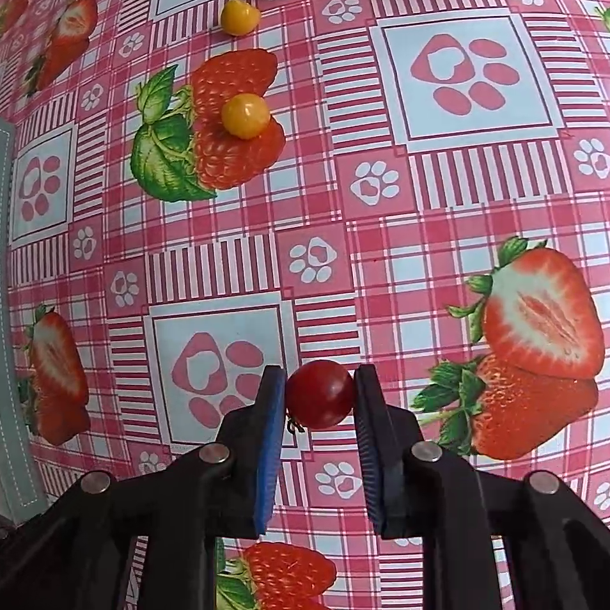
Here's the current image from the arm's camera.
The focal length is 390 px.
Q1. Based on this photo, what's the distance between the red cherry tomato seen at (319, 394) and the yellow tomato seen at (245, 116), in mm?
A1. ~116 mm

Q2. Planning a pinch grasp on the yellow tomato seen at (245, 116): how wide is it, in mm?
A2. ~21 mm

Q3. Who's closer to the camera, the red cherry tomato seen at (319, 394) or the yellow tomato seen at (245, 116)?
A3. The red cherry tomato

